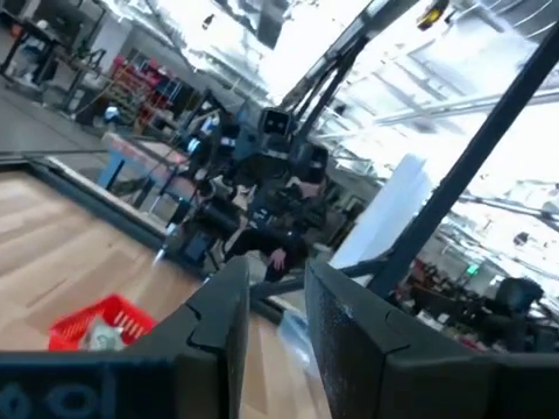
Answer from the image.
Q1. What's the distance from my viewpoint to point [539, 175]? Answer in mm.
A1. 4035 mm

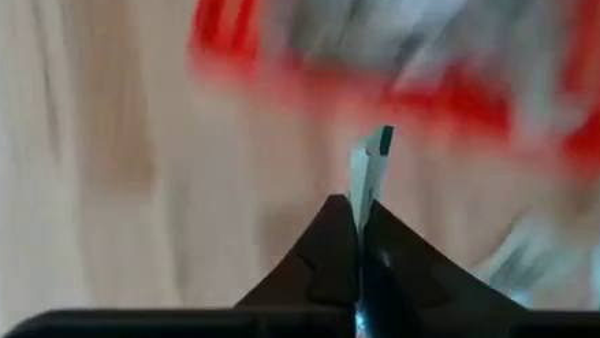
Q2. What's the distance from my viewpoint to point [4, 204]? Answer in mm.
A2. 221 mm

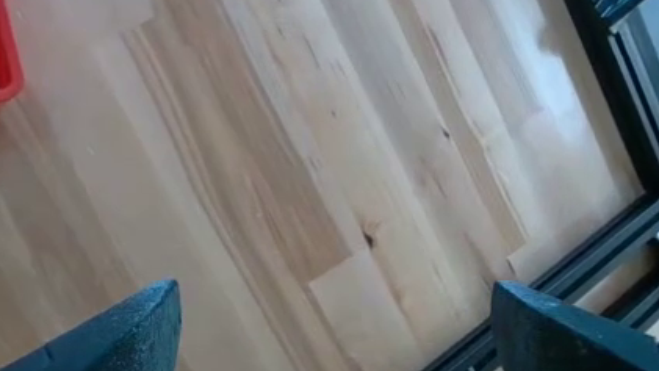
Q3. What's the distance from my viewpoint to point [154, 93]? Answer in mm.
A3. 266 mm

